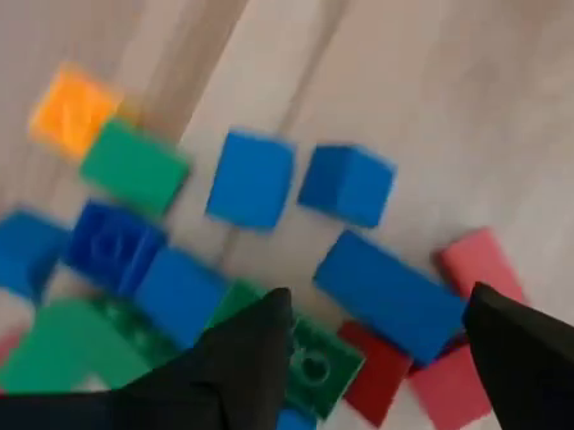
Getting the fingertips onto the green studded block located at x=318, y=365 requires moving 18 millimeters left, 53 millimeters down and 41 millimeters forward.
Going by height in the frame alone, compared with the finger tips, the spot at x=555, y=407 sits lower.
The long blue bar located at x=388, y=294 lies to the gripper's right.
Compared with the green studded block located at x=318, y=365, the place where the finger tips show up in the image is higher.
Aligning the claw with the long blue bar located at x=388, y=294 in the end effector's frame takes 11 millimeters right and 30 millimeters down.
